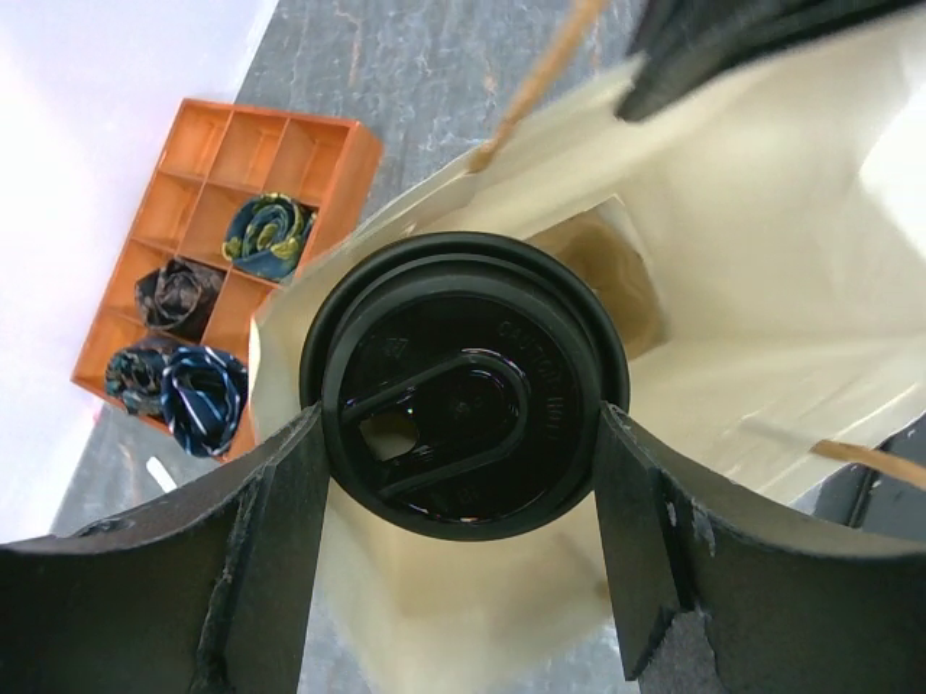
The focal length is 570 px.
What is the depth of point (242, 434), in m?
0.517
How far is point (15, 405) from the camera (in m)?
0.603
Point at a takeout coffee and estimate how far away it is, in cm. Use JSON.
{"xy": [463, 385], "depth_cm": 14.2}
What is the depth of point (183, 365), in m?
0.524
